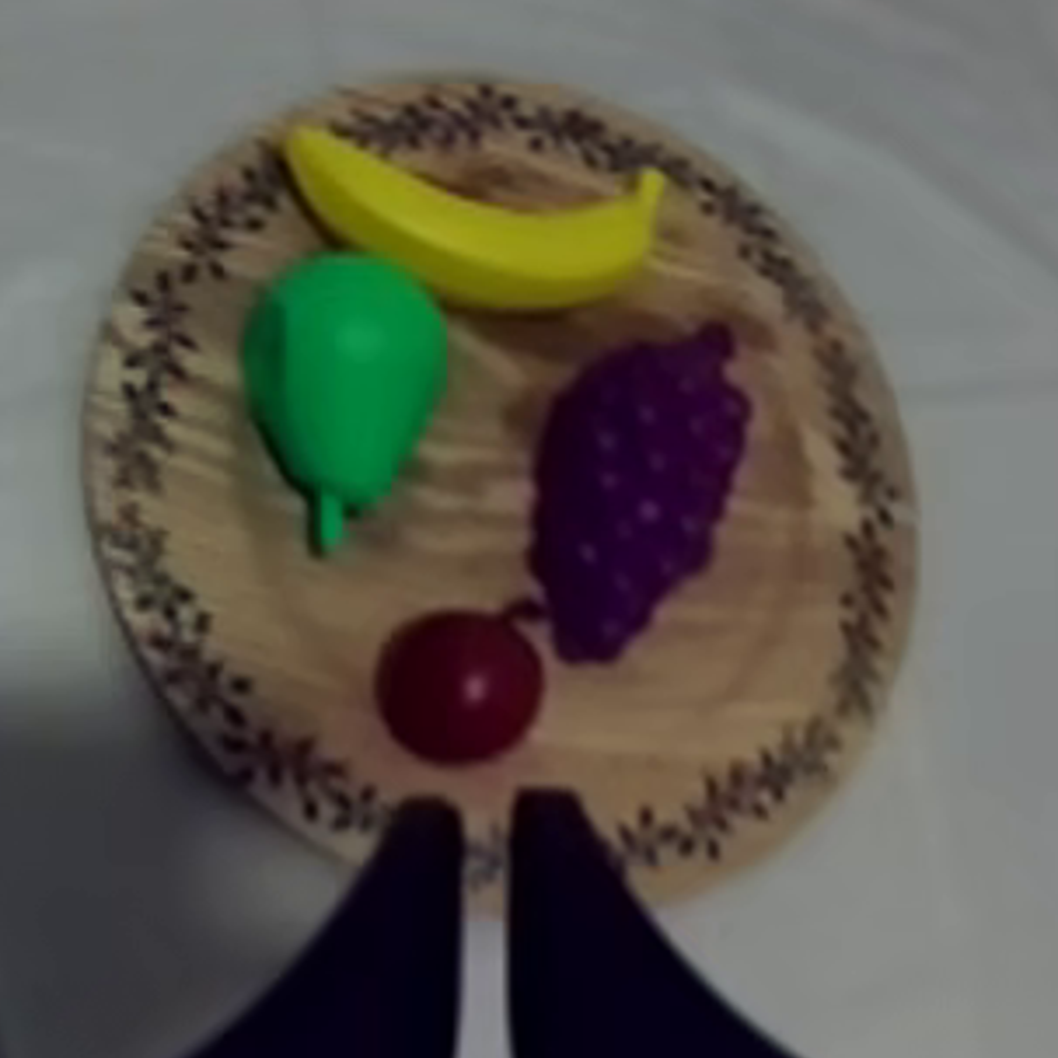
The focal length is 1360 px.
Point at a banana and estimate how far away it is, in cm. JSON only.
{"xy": [508, 260], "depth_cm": 44.8}
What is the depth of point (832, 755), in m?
0.466
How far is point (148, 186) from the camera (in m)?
0.442
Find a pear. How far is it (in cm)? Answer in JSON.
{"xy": [343, 336], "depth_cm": 40.2}
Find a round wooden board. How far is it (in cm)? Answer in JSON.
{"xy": [703, 738], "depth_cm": 45.5}
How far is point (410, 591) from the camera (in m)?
0.437
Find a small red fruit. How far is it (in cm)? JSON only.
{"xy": [459, 682], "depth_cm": 39.5}
